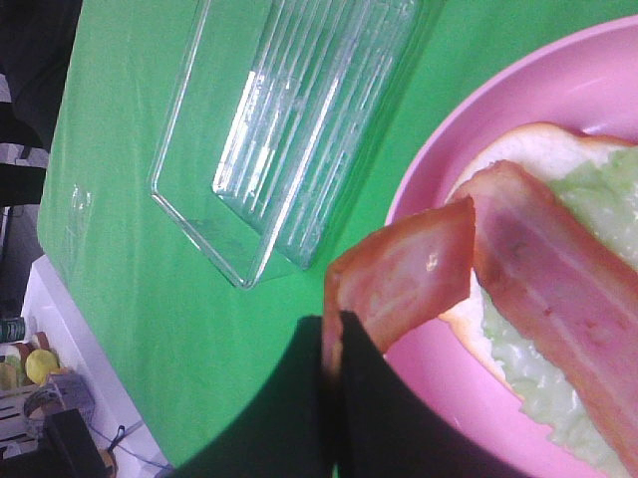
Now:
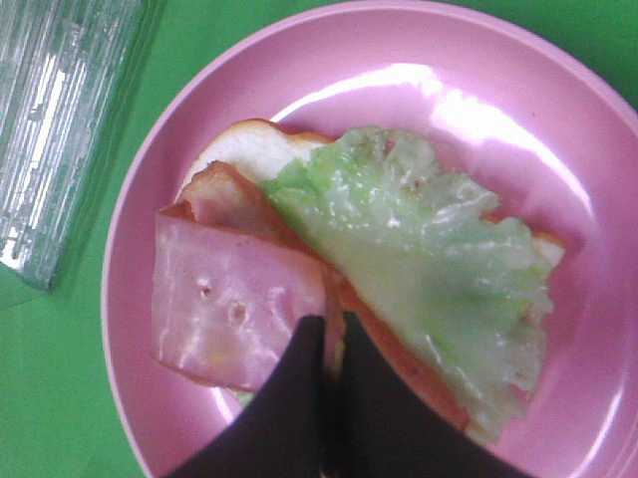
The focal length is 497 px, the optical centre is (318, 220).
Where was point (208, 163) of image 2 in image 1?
[492, 162]
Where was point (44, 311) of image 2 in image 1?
[301, 285]
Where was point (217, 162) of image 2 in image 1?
[504, 162]
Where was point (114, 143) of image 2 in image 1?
[376, 143]
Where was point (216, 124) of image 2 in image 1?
[494, 127]
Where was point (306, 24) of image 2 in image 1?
[613, 29]
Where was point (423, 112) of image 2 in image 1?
out of view
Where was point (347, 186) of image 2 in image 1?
out of view
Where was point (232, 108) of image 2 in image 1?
[513, 111]
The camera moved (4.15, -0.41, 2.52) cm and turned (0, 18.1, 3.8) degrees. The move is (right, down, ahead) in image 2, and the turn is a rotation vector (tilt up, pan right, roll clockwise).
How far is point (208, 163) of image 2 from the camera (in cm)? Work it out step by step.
In image 1: (492, 162)
Lens distortion: small
Without the rotation = (492, 162) rotated by (0, -18.1, -3.8) degrees = (325, 159)
Disparity in x = 325 - 208 = 117 px
Pixels from centre = 325 - 318 = 7 px
Depth = (focal length · move right - pixels from centre · move ahead) / disparity = (497 · 4.15 - 7 · 2.52) / 117 = (2062.55 - 17.64) / 117 = 2044.91 / 117 = 17.5 cm
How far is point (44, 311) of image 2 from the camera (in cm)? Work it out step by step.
In image 1: (301, 285)
Lens distortion: small
Without the rotation = (301, 285) rotated by (0, -18.1, -3.8) degrees = (141, 296)
Disparity in x = 141 - 44 = 97 px
Pixels from centre = 141 - 318 = -177 px
Depth = (focal length · move right - pixels from centre · move ahead) / disparity = (497 · 4.15 - (-177) · 2.52) / 97 = (2062.55 - (-446.04)) / 97 = 2508.59 / 97 = 25.9 cm
